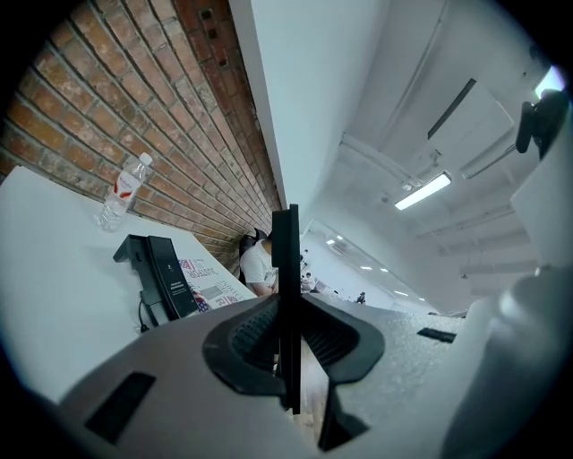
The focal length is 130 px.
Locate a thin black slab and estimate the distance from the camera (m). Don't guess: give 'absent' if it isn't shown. (287, 268), 0.10 m
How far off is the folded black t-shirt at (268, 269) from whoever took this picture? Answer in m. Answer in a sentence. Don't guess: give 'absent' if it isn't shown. absent
